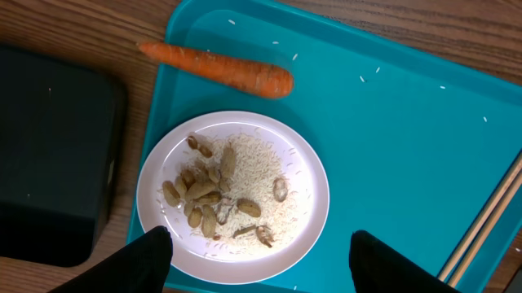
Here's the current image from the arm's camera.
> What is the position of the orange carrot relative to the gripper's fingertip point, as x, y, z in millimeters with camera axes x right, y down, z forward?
[-1, -91, 125]
